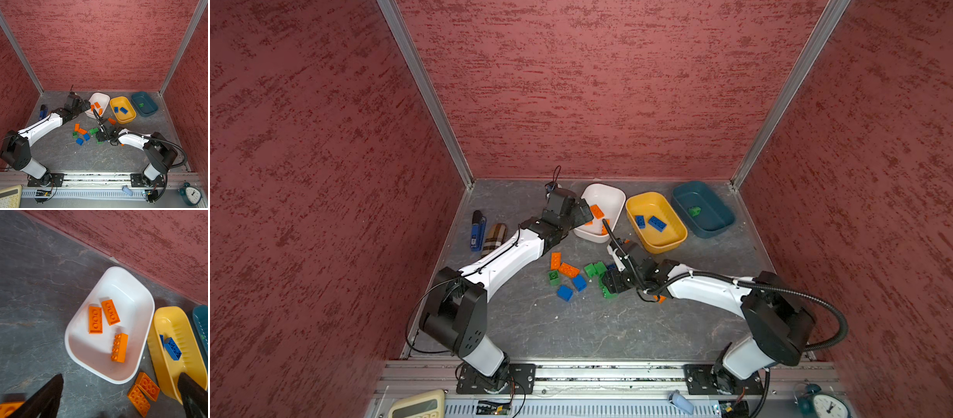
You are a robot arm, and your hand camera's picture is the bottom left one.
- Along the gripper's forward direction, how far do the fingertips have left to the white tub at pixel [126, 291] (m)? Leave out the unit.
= 0.292
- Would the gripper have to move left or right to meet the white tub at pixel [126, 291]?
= right
